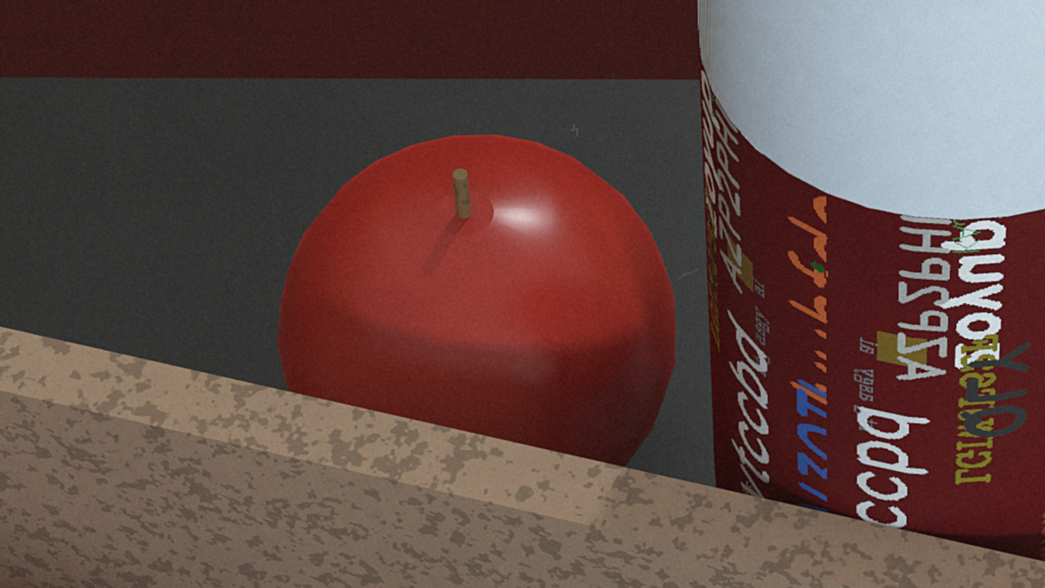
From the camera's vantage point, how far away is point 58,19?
1166 mm

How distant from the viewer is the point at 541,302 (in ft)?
2.180

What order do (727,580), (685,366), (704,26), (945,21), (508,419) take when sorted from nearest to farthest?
(945,21), (704,26), (727,580), (508,419), (685,366)

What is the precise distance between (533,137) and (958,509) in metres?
0.187

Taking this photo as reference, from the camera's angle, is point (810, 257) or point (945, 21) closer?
point (945, 21)

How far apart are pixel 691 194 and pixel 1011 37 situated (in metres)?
0.235

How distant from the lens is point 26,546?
676 millimetres

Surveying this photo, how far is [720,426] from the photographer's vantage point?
63.8 cm

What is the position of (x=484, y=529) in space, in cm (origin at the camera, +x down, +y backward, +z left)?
(3.8, -62.6, 0.6)

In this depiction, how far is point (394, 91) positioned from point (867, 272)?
0.750ft

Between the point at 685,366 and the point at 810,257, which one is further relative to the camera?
the point at 685,366

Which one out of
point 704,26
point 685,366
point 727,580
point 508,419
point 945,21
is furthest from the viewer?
point 685,366

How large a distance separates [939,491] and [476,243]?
104 mm

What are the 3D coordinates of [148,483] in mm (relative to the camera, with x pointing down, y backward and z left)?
(32, -648, 62)

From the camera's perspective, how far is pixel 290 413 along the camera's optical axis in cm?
63.4

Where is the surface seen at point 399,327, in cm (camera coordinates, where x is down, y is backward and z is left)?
(0.6, -66.4, 2.1)

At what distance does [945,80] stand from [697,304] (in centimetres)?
21.2

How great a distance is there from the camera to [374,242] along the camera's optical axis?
672 millimetres

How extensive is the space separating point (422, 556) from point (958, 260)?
121 millimetres

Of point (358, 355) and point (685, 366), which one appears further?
point (685, 366)

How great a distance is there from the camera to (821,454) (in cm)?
60.7

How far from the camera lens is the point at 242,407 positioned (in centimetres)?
63.5

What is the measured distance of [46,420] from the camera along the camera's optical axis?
643 mm
